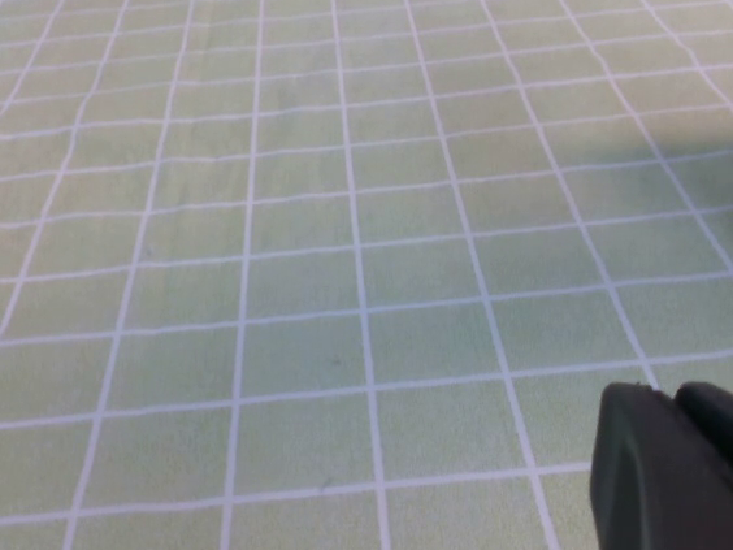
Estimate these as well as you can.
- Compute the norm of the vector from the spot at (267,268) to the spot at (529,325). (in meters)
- 0.114 m
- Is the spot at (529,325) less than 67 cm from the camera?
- Yes
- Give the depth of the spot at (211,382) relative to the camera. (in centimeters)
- 29.1 cm
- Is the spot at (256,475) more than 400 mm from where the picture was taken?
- No
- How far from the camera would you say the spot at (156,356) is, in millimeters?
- 304 mm
